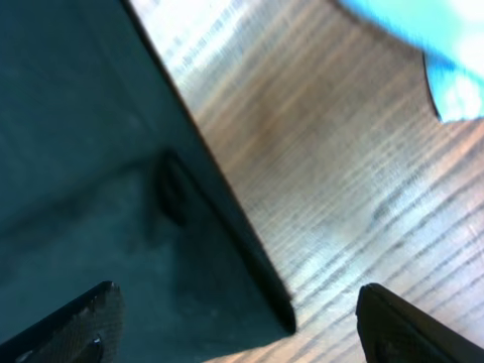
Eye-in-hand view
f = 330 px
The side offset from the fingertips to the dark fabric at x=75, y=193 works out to 3 inches to the left.
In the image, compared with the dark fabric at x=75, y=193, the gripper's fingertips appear lower.
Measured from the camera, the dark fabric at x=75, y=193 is 6 inches away.
